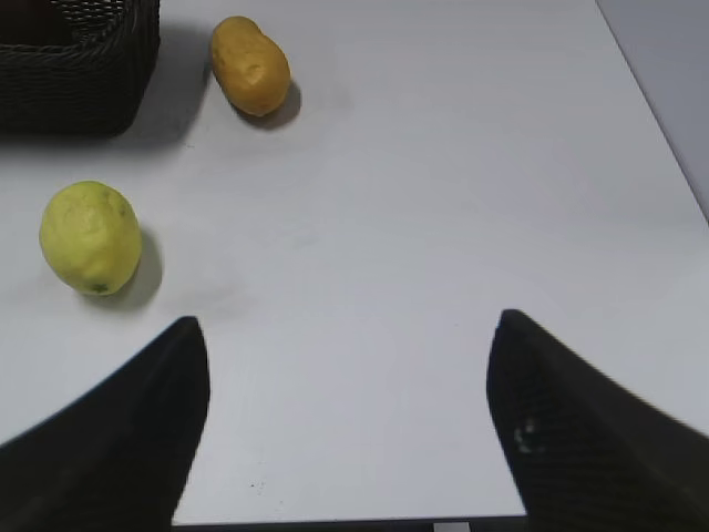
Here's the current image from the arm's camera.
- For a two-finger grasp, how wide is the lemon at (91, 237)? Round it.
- approximately 8 centimetres
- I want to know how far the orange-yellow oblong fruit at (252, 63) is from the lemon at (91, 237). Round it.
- approximately 21 centimetres
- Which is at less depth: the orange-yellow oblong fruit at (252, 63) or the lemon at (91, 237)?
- the lemon
